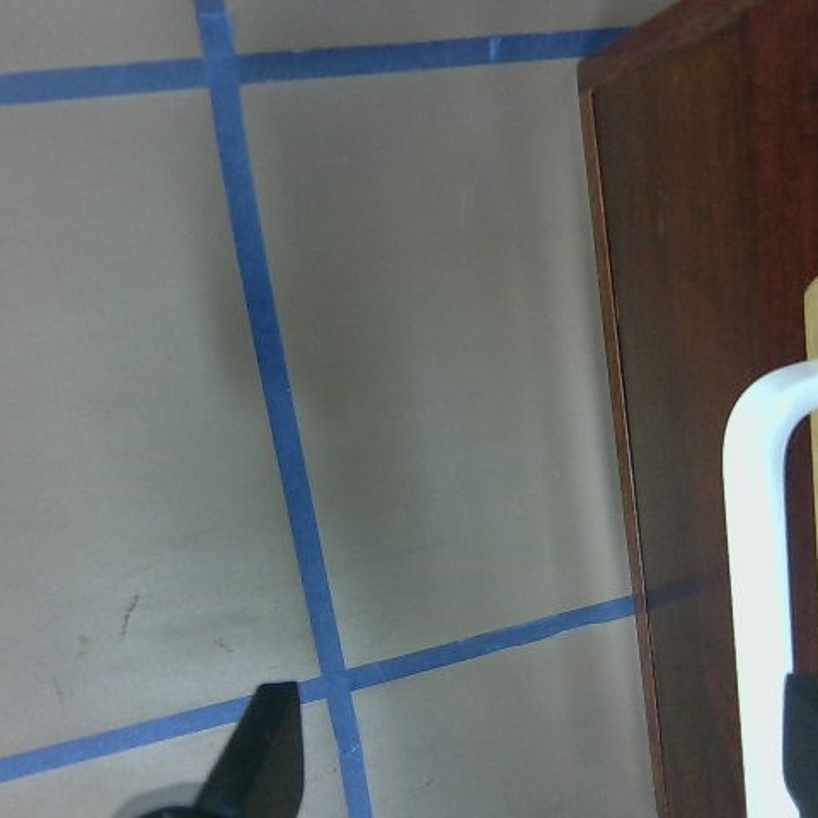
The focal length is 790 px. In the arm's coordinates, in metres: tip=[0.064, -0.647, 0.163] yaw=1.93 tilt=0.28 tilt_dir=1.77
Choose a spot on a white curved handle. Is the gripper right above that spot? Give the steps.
White curved handle: pixel (789, 392)
Going straight down, the gripper lands at: (395, 493)
Gap right in the picture ≈ 0.058 m
Gap up in the picture ≈ 0.058 m
Picture right, in the arm's axes = (cos(yaw), sin(yaw)) = (cos(1.93), sin(1.93)) = (-0.352, 0.936)
Picture up, in the arm's axes = (-sin(yaw), cos(yaw)) = (-0.936, -0.352)
Move = gap right * picture right + gap up * picture up = 0.058 * (-0.352, 0.936) + 0.058 * (-0.936, -0.352) = (-0.075, 0.034) m
Goal = tip + move = (0.064, -0.647) + (-0.075, 0.034) = (-0.011, -0.613) m
Distance to move = sqrt((-0.075)^2 + 0.034^2) = 0.082 m
Lined up (within 0.02 m)? 0.082 >= 0.02, so no
